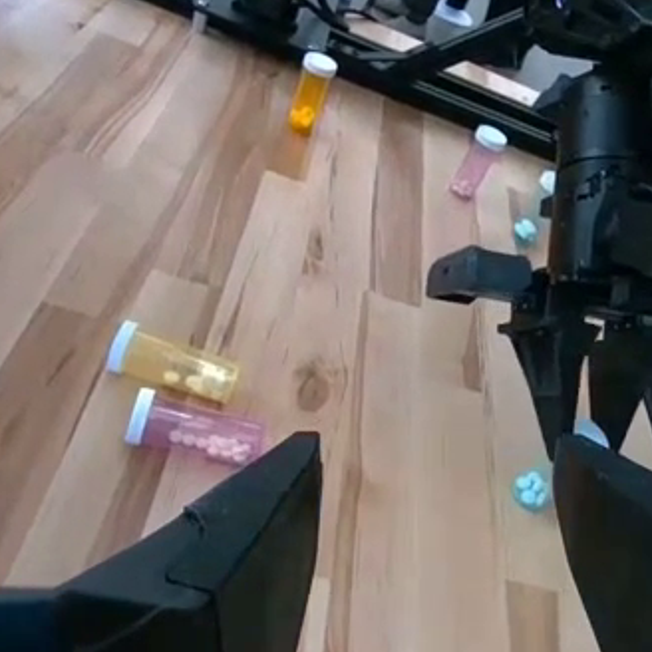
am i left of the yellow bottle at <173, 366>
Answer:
no
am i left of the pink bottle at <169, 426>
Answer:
no
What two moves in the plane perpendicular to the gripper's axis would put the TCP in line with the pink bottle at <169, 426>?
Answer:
left: 12.1 centimeters, then down: 8.8 centimeters
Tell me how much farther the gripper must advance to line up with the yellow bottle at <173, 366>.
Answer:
22.0 centimeters
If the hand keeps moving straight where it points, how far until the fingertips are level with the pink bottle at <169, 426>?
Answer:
19.2 centimeters
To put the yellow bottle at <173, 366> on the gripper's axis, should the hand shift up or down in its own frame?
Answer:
down
